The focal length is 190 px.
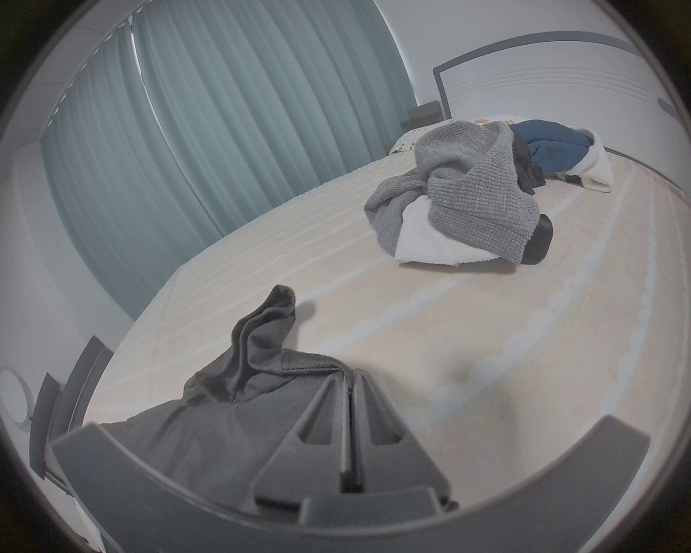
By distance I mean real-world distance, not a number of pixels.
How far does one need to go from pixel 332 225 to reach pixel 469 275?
26.9 cm

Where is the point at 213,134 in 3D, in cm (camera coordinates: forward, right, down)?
(84.4, -83.8, -90.7)

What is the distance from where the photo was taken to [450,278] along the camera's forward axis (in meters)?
0.154

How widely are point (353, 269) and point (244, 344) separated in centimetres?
14.0

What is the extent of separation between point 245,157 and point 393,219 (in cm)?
126.1

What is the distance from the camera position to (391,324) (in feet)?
0.467

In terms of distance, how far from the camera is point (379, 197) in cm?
25.4

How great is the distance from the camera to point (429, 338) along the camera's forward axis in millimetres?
121

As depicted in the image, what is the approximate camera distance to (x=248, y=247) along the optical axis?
1.629 feet

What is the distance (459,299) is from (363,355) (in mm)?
88

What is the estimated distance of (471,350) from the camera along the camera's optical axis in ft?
0.334

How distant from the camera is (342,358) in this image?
0.135 metres

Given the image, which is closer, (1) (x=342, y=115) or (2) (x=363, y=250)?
(2) (x=363, y=250)

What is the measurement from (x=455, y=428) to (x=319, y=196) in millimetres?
723

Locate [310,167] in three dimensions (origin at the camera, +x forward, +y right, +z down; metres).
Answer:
(1.129, -0.231, -0.732)

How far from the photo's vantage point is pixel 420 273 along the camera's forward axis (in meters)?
0.173

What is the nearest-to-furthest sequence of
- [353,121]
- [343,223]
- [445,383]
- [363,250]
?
[445,383], [363,250], [343,223], [353,121]

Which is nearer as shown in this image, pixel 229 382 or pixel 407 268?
pixel 229 382

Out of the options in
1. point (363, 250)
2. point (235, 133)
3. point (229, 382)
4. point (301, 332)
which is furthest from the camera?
point (235, 133)

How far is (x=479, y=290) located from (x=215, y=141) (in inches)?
58.49

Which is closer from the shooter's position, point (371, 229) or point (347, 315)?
point (347, 315)

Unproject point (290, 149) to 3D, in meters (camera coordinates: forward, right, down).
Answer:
(1.037, -0.352, -0.822)

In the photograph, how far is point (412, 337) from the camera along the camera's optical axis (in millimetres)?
127
